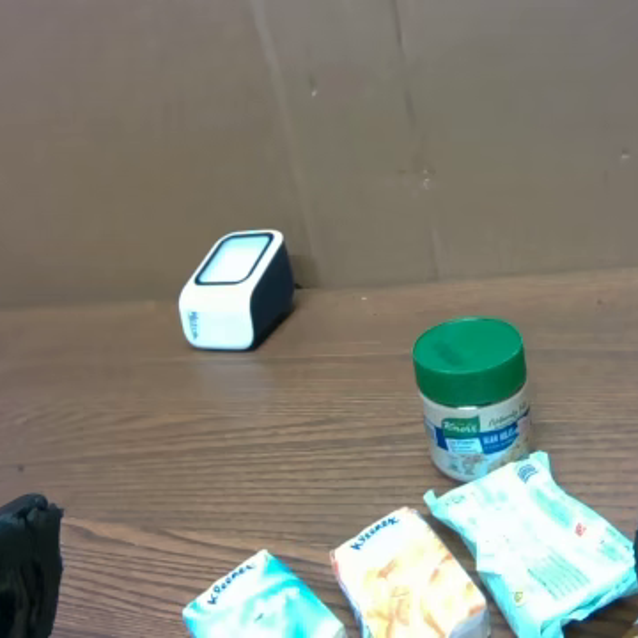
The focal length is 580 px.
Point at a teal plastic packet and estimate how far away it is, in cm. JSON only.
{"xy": [553, 555], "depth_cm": 26.1}
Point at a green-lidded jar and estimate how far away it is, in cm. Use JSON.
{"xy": [470, 373], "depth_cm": 31.4}
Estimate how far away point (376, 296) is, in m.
0.637
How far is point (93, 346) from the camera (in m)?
0.679
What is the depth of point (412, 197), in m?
0.613
